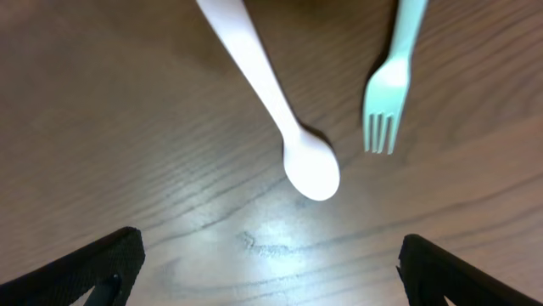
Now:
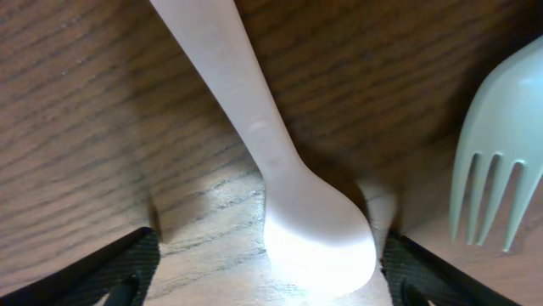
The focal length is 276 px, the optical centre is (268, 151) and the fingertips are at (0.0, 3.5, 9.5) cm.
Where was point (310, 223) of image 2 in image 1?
[306, 153]
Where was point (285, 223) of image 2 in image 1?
[295, 154]
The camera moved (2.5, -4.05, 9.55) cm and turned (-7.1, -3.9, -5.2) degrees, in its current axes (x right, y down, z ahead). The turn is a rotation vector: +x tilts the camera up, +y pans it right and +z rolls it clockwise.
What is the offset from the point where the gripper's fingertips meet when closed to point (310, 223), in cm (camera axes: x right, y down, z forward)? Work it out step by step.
Match in image 1: (306, 153)
Lens distortion: small
With the camera's turn undone = (306, 153) rotated by (7.1, 3.9, 5.2) degrees = (327, 123)
Shift in y = 123 − 223 = -100 px
Pixels from centre = 123 − 151 = -28 px
Depth = (focal length × move down − pixels from centre × move ahead) / shift = (276 × (-4.05) − (-28) × 9.55) / (-100) = (-1117.8 − (-267.4)) / (-100) = -850.4 / (-100) = 8.5 cm
Right of the camera = (x − centre x) × depth / focal length = (310 − 268) × 8.5 / 276 = 1.3 cm
Down from the camera = (y − centre y) × depth / focal length = (223 − 151) × 8.5 / 276 = 2.2 cm
From the fingertips = (right, down, depth) − fingertips = (1.3, 2.2, 8.5) − (0.0, 3.5, 9.5) = (1.3, -1.3, -1.0) cm
Between the fingers? maybe
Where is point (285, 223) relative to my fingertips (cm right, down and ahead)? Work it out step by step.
Match in image 1: (295, 154)
Lens distortion: small
With the camera's turn undone = (295, 154) rotated by (7.1, 3.9, 5.2) degrees = (316, 123)
Shift in y = 123 − 223 = -100 px
Pixels from centre = 123 − 151 = -28 px
Depth = (focal length × move down − pixels from centre × move ahead) / shift = (276 × (-4.05) − (-28) × 9.55) / (-100) = (-1117.8 − (-267.4)) / (-100) = -850.4 / (-100) = 8.5 cm
Right of the camera = (x − centre x) × depth / focal length = (285 − 268) × 8.5 / 276 = 0.5 cm
Down from the camera = (y − centre y) × depth / focal length = (223 − 151) × 8.5 / 276 = 2.2 cm
From the fingertips = (right, down, depth) − fingertips = (0.5, 2.2, 8.5) − (0.0, 3.5, 9.5) = (0.5, -1.3, -1.0) cm
Between the fingers? maybe
